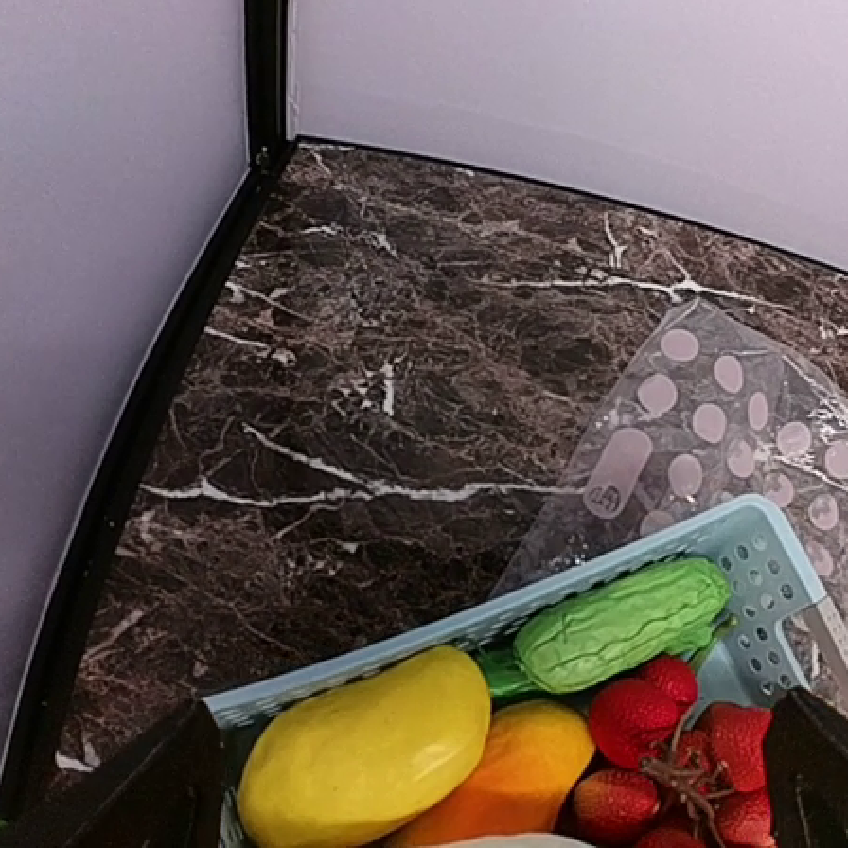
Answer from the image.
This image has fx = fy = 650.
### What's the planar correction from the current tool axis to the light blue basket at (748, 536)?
The gripper should go 133 millimeters right and 104 millimeters down.

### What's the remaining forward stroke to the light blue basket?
190 millimeters.

